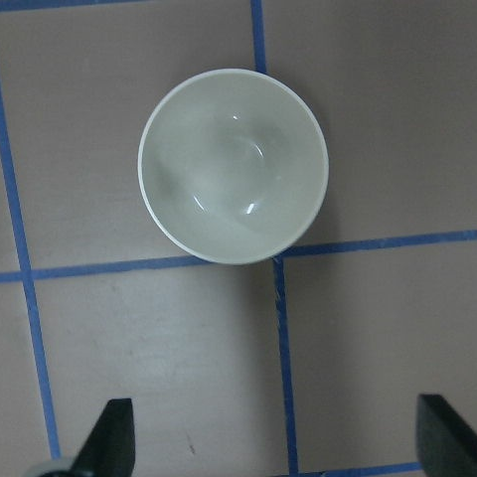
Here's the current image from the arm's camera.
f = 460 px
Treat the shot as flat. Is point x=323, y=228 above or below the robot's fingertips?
above

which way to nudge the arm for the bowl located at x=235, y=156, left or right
left

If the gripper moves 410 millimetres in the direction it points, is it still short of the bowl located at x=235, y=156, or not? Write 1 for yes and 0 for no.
0

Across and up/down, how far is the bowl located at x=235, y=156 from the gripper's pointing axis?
left: 16 millimetres, up: 104 millimetres

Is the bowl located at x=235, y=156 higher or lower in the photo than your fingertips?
higher

